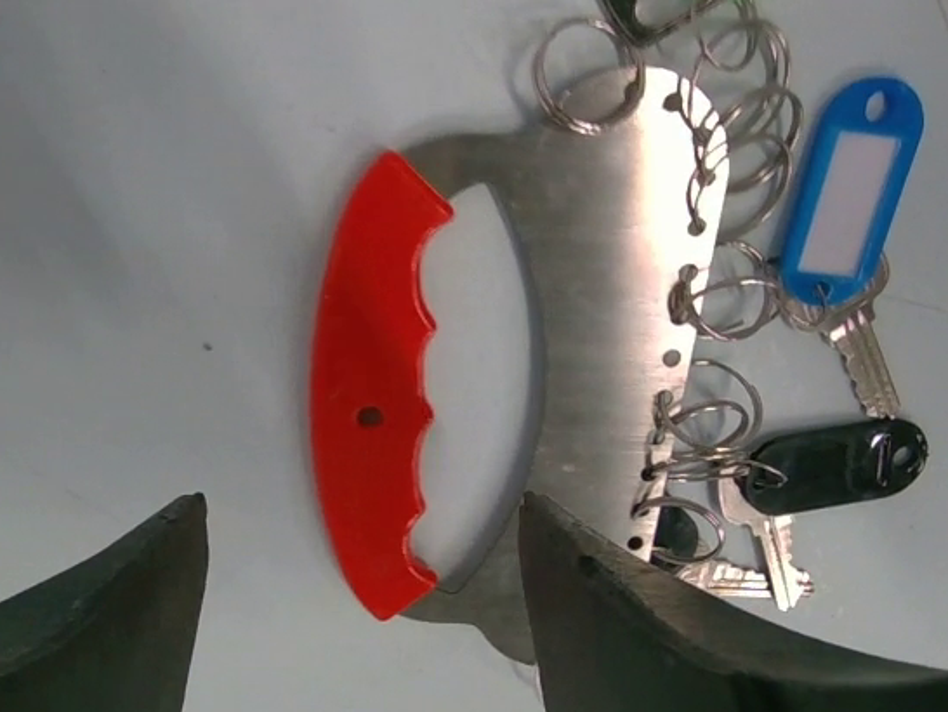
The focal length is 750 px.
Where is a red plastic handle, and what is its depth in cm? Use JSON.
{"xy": [374, 320], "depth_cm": 17.3}
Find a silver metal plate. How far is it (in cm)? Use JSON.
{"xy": [589, 190], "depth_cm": 16.4}
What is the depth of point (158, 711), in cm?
11.2
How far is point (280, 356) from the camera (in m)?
0.178
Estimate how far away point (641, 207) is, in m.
0.166
